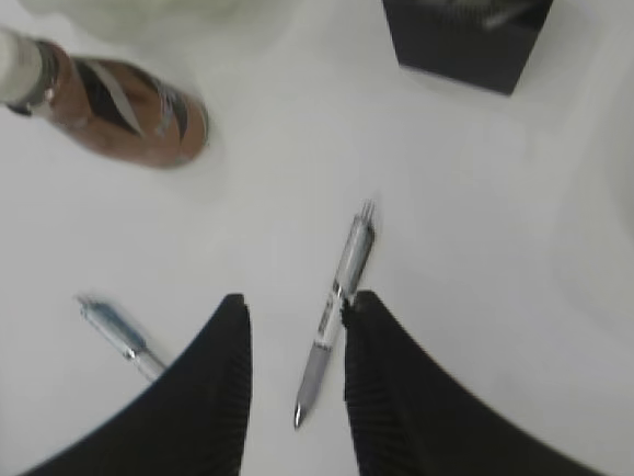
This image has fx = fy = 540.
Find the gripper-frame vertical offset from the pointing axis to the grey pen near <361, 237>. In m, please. The up/down offset of the grey pen near <361, 237> from the tool axis, in the gripper's frame, is 0.085 m down.
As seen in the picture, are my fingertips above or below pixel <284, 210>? In the picture, the fingertips are below pixel <284, 210>.
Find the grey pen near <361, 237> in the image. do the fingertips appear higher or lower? In the image, the fingertips appear lower than the grey pen near <361, 237>.
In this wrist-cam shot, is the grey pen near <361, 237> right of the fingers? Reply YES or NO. YES
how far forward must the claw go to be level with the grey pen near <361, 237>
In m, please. For the fingertips to be even with the grey pen near <361, 237>, the arm must advance 0.185 m.
